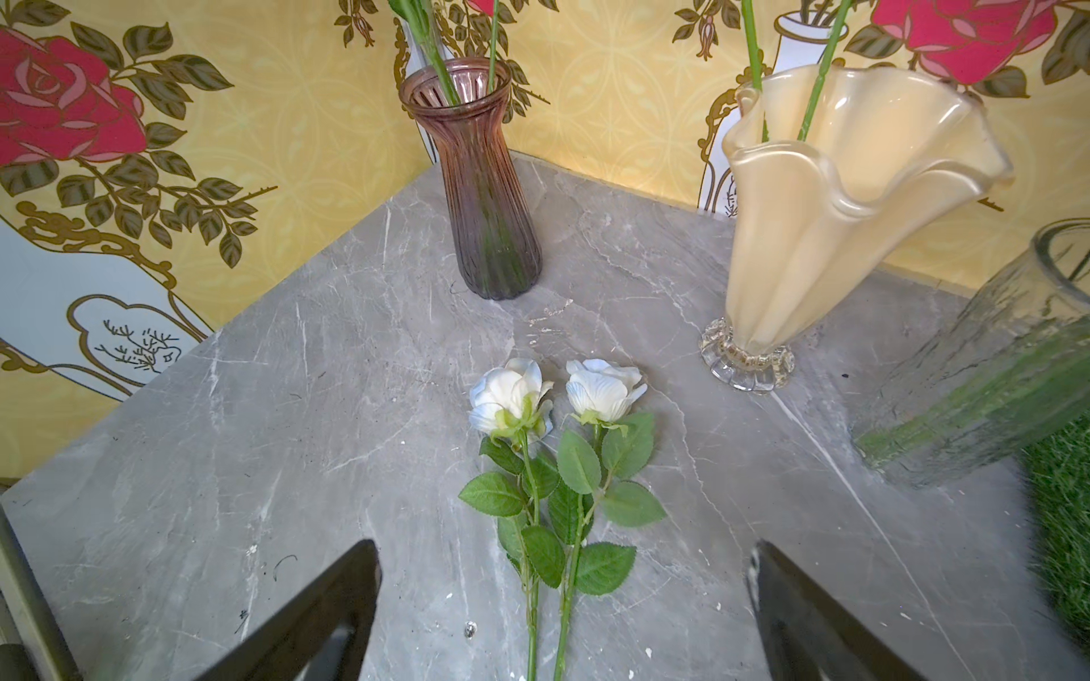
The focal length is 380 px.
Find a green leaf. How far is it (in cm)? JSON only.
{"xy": [607, 561], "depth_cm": 30.4}
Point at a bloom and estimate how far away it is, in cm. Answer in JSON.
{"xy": [603, 391], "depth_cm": 32.5}
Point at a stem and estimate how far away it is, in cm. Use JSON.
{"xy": [815, 95], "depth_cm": 25.8}
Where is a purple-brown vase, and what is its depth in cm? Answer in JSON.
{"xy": [497, 249], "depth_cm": 41.7}
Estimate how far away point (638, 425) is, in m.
0.341
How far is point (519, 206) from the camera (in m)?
0.413
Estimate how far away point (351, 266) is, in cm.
53.4
